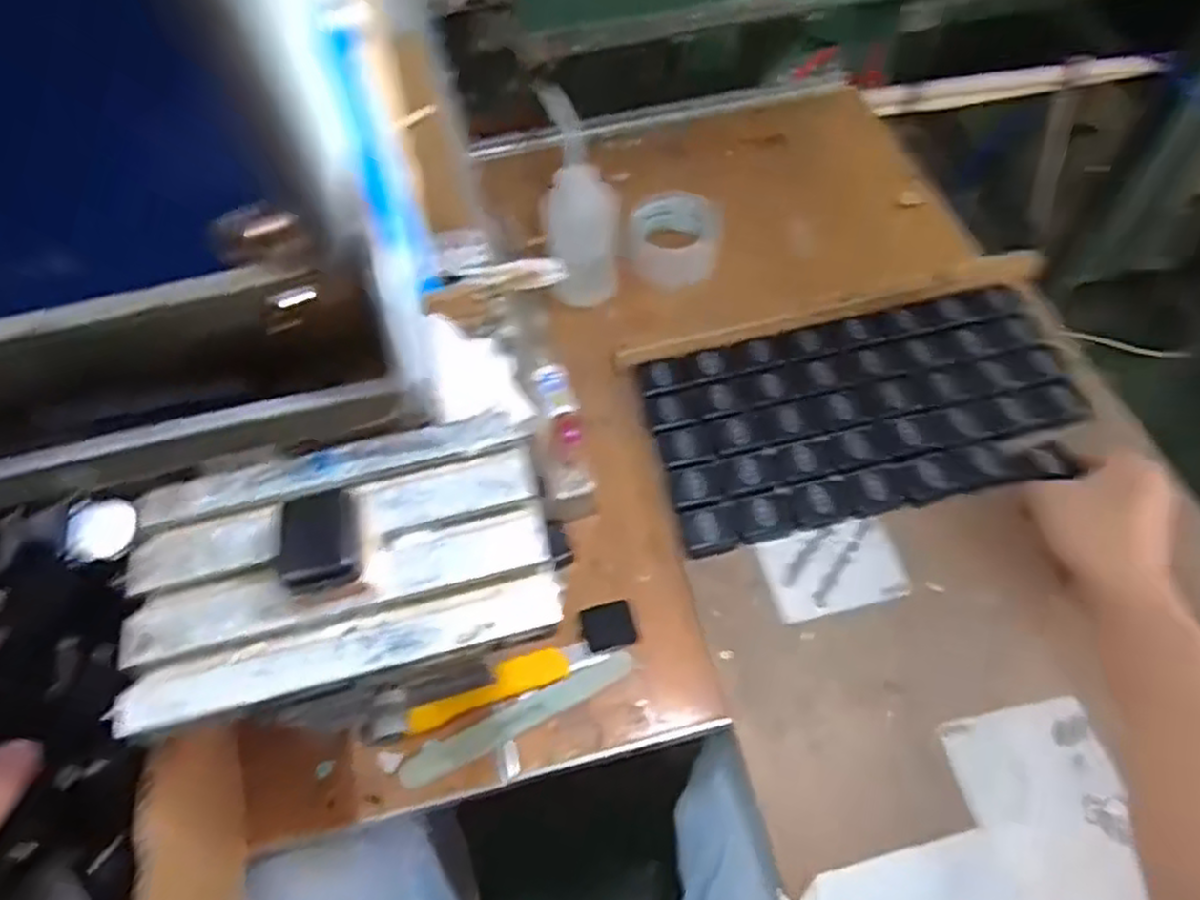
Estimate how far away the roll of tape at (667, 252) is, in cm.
74.0
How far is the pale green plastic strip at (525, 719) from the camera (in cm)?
51.9
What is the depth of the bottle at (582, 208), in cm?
63.9
